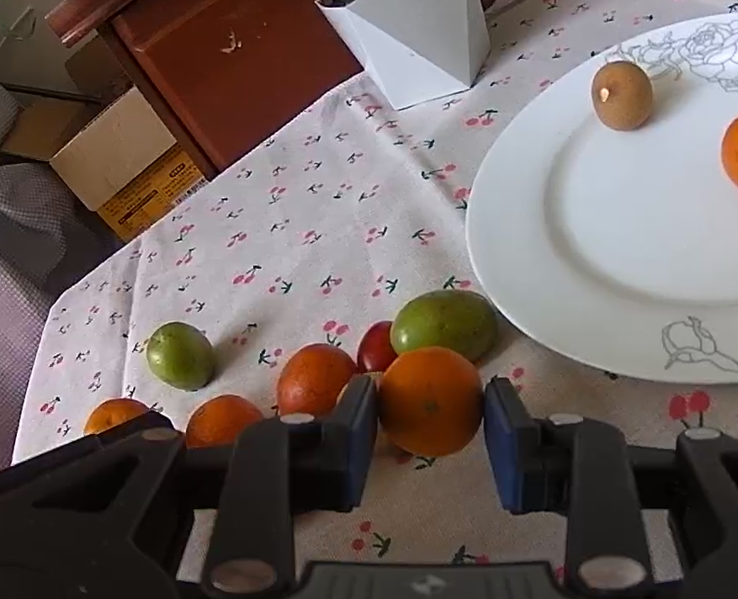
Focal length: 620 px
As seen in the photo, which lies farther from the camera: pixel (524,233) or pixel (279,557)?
Pixel (524,233).
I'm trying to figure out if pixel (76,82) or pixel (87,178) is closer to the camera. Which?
Pixel (87,178).
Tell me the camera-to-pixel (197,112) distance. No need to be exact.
Around 42 cm.
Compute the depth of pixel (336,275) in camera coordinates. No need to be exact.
Around 29 cm.
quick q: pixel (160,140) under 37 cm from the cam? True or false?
False.
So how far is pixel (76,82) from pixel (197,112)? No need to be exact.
Around 45 cm.
